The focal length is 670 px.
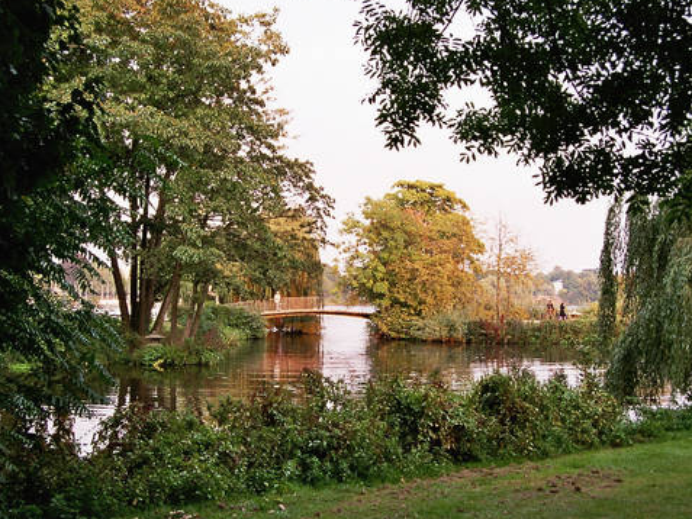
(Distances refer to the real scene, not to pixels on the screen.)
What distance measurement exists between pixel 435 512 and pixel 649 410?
7.10 meters

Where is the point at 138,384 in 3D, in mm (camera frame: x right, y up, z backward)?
(-5891, -3558, -18987)

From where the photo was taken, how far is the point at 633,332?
40.8 ft

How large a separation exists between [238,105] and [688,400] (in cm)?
1614

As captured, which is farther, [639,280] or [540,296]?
[540,296]

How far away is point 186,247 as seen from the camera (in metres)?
19.5

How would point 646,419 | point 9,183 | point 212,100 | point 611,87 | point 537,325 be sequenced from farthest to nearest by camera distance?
point 537,325 → point 212,100 → point 646,419 → point 611,87 → point 9,183

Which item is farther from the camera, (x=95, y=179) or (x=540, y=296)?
(x=540, y=296)

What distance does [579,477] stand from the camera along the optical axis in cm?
800

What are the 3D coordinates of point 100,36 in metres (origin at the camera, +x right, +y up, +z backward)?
(-6.32, 5.74, -17.06)

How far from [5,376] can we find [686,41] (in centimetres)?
665

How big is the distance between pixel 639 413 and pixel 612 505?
237 inches

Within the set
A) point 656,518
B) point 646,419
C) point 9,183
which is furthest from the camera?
point 646,419

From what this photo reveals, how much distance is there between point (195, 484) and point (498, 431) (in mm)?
4647

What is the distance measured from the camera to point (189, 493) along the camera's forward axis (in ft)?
23.0

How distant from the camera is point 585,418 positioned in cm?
1067

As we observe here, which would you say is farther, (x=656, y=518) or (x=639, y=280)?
(x=639, y=280)

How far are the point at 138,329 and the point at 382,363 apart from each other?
940 cm

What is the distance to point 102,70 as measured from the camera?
56.2 feet

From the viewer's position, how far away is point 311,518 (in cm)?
636

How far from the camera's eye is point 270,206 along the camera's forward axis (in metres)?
22.4

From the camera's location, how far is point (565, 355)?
29539 millimetres

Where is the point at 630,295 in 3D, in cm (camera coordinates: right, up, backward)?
(568, -71, -1337)
